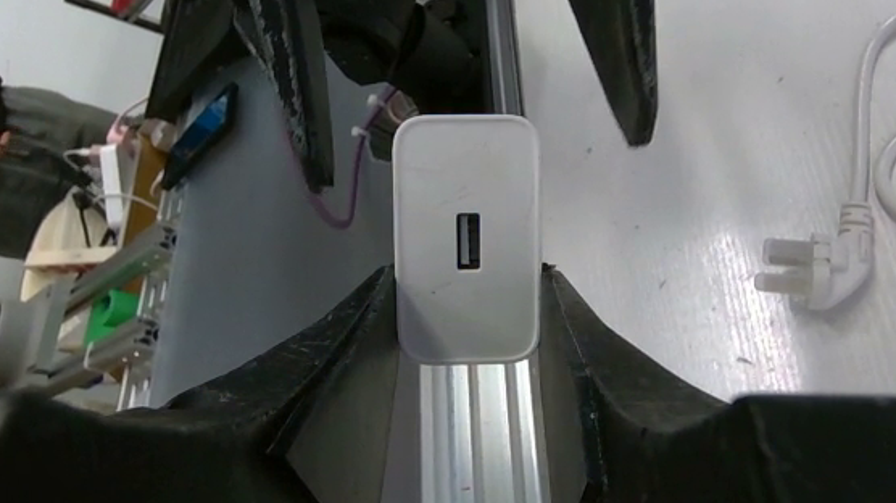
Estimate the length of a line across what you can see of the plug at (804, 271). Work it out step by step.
Real size ≈ 5.3 cm
Edge pixels: (761, 291), (872, 240)
Size in the image = √((872 − 761)² + (291 − 240)²) = 122 px
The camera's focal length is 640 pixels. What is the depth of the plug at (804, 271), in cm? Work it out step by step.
Distance from the camera = focal length × real size / size in the image = 640 × 5.3 / 122 = 27.8 cm
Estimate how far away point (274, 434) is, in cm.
6.4
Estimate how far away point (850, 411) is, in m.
0.03
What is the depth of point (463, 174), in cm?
13.4
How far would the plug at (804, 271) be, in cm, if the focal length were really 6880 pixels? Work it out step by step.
Distance from the camera = focal length × real size / size in the image = 6880 × 5.3 / 122 = 298.9 cm
